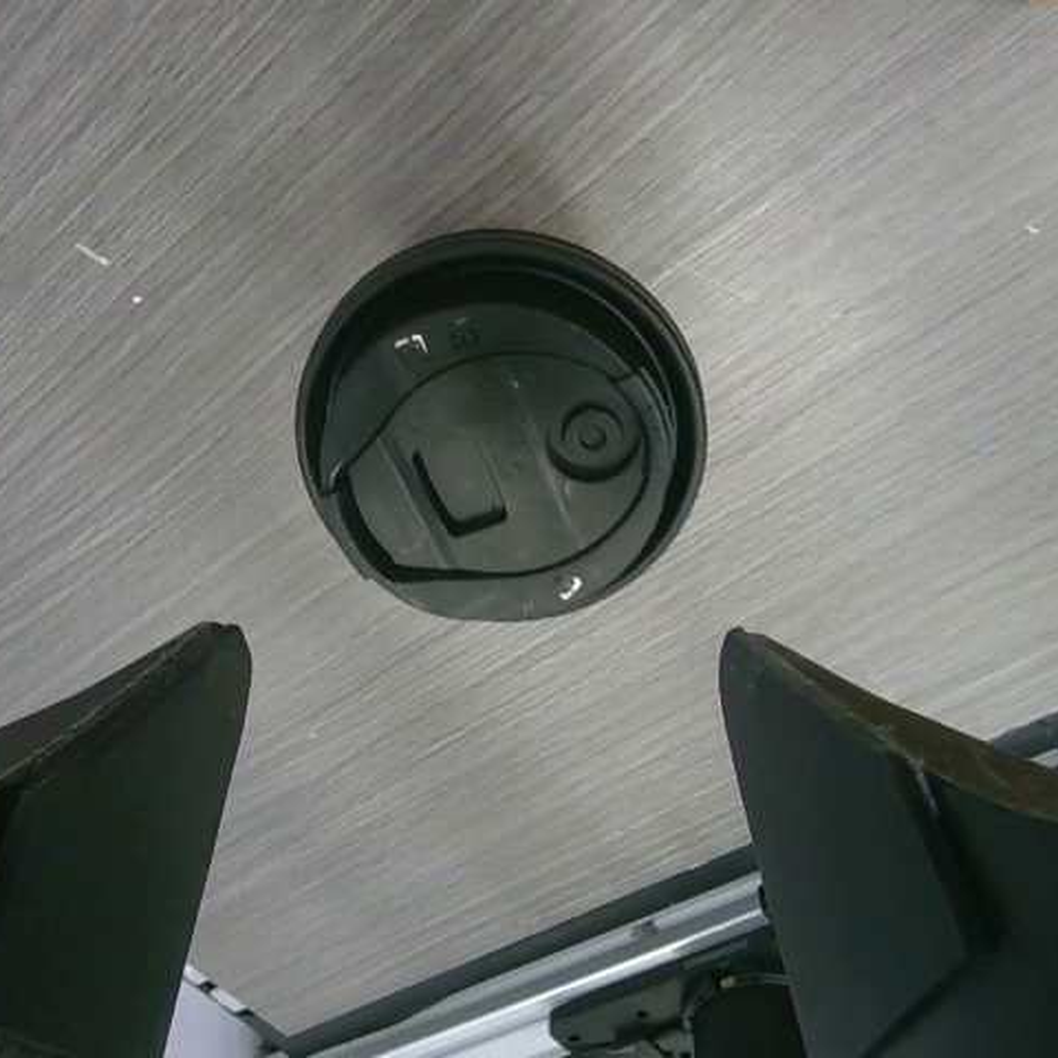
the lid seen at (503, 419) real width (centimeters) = 8
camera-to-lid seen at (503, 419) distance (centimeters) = 17
